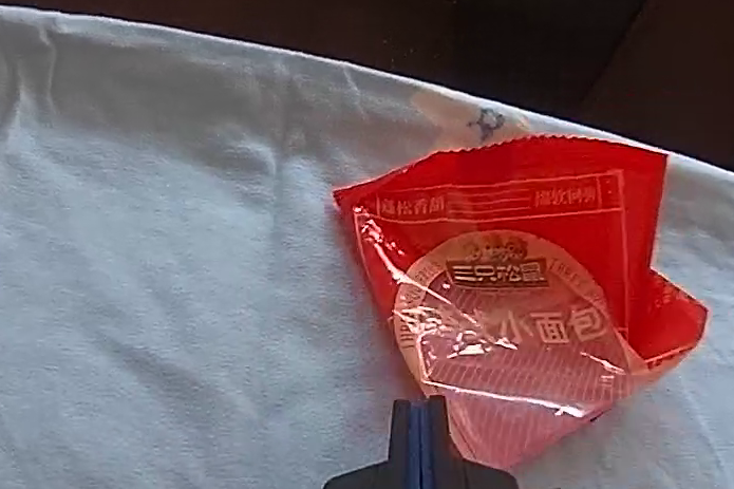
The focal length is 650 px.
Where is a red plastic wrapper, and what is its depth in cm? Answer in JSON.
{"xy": [505, 260], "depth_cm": 17.3}
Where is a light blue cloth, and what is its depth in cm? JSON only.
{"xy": [12, 318], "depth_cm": 13.4}
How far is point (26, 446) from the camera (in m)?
0.120
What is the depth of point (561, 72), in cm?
61.0
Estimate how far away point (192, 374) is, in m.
0.144
